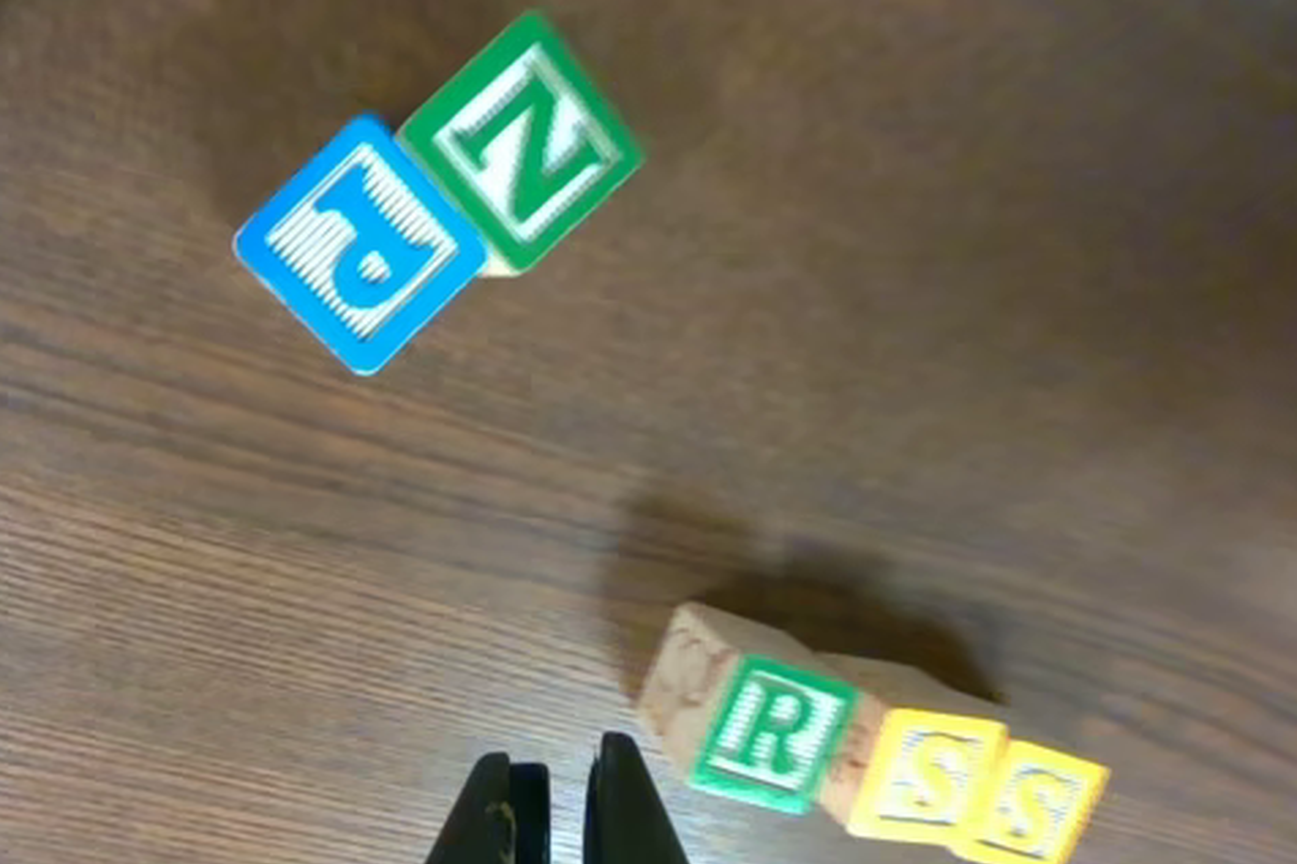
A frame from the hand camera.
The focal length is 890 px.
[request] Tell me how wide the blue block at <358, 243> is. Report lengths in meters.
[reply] Approximately 0.030m.
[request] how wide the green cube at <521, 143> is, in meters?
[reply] Best guess: 0.029m.
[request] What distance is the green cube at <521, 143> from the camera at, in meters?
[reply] The camera is 0.142m from the green cube at <521, 143>.
